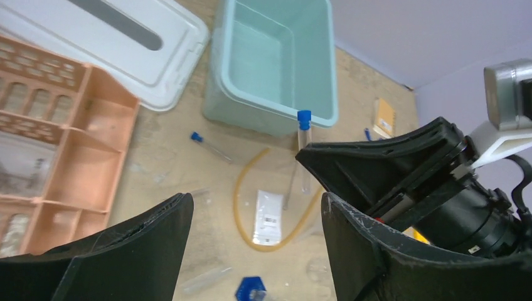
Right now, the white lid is four hundred eight millimetres from the gripper tips.
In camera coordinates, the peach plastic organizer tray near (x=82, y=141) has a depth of three hundred twenty-three millimetres.
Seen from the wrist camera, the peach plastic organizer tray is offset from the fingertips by two hundred nineteen millimetres left.
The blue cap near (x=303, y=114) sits one hundred sixteen millimetres from the gripper's fingertips.
